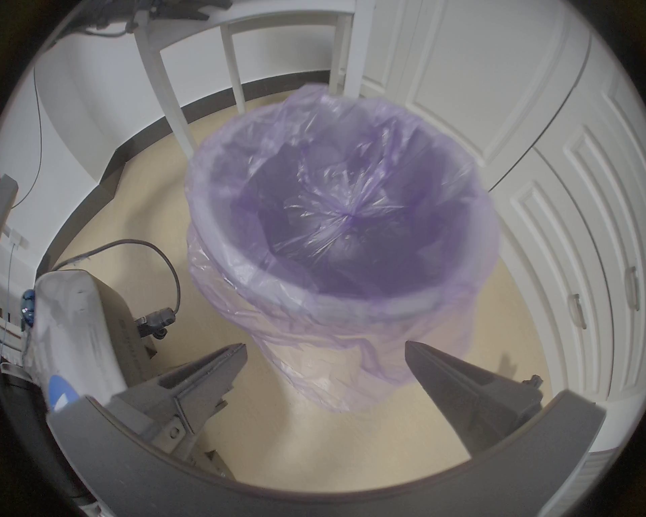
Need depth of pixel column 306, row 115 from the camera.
Pixel column 306, row 115 sits about 154 mm away.
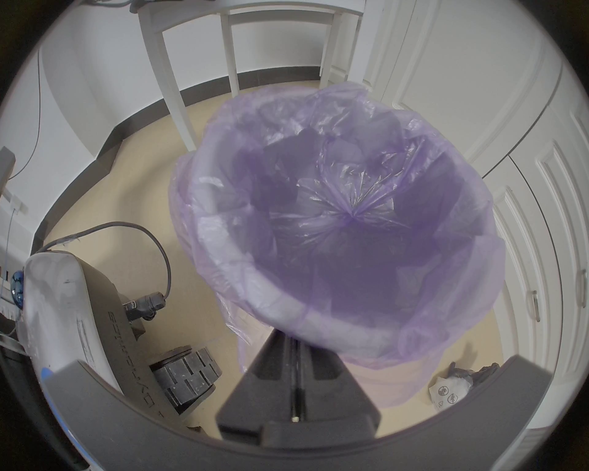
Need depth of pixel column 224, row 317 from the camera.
Pixel column 224, row 317 sits about 249 mm away.
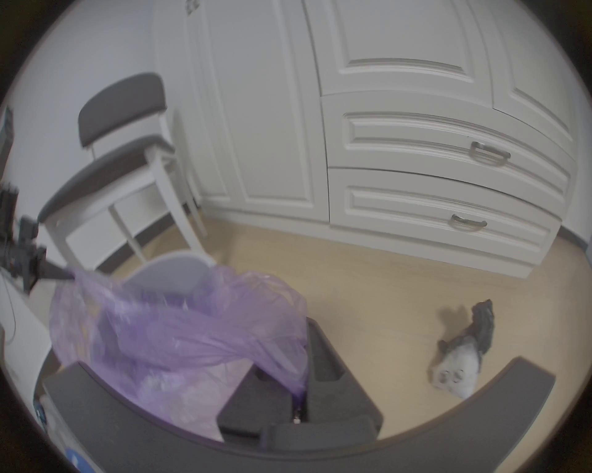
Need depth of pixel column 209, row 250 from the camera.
Pixel column 209, row 250 sits about 629 mm away.
